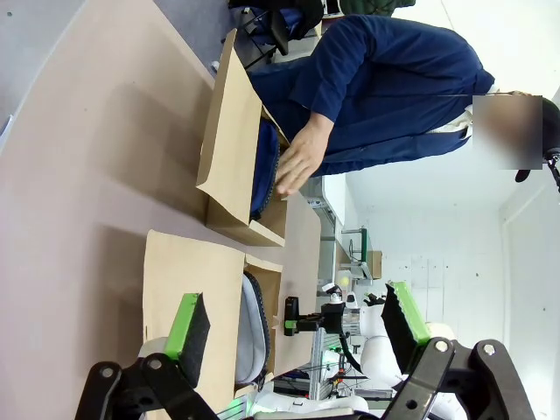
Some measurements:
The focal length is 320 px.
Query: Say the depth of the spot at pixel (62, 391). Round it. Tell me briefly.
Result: Close to 26 centimetres.
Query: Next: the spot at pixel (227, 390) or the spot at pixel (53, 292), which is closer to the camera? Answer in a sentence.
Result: Pretty sure it's the spot at pixel (53, 292).
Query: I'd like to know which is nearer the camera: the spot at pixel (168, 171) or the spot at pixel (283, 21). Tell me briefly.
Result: The spot at pixel (168, 171).
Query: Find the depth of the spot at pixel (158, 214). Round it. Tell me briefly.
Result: Roughly 44 centimetres.
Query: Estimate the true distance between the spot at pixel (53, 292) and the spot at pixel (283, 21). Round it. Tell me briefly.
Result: Somewhere around 239 centimetres.
